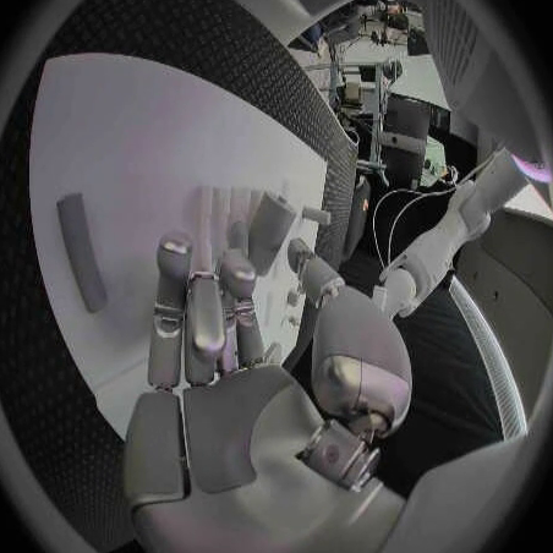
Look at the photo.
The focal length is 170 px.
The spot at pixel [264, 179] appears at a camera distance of 16 cm.
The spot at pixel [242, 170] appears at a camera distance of 13 cm.
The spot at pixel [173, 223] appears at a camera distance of 10 cm.
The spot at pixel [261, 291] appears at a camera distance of 22 cm.
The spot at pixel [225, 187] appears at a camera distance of 13 cm.
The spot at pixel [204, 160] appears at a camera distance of 10 cm.
